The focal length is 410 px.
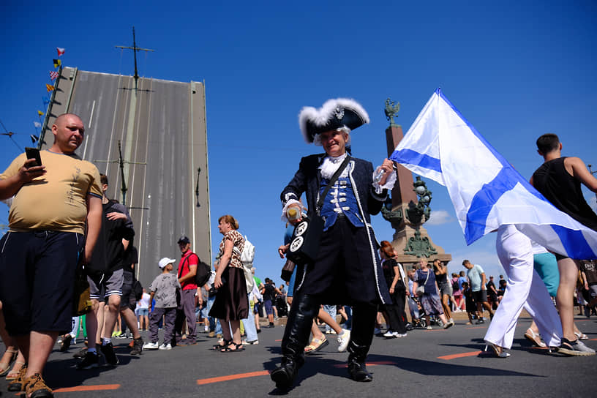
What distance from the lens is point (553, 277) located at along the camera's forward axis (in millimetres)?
3869

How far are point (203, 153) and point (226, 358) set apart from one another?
20.7 m

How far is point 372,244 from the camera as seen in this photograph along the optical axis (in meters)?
2.54

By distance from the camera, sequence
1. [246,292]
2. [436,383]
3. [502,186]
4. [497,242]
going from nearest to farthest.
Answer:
[436,383] < [502,186] < [497,242] < [246,292]

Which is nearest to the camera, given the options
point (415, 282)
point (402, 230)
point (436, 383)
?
point (436, 383)

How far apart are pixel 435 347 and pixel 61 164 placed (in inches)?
152

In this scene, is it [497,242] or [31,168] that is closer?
[31,168]

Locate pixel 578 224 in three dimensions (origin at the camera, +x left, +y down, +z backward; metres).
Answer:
(-1.85, 0.17, -2.73)

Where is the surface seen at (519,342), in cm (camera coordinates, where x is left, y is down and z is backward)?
(-236, 154, -441)

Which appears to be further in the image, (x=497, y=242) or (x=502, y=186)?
(x=497, y=242)

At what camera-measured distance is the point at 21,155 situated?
2539mm

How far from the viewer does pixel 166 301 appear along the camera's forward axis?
19.0 ft

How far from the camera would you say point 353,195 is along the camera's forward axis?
2.63 m

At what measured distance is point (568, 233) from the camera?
2865 mm

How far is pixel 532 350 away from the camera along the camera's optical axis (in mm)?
3604

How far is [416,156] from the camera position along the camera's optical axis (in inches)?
123

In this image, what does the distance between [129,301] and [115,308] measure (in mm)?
1995

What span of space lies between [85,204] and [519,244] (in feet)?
10.7

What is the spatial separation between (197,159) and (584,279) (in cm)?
1942

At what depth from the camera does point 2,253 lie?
2.33 metres

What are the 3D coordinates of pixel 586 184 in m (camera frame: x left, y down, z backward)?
(-2.26, -0.11, -3.23)

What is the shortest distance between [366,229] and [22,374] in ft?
7.80
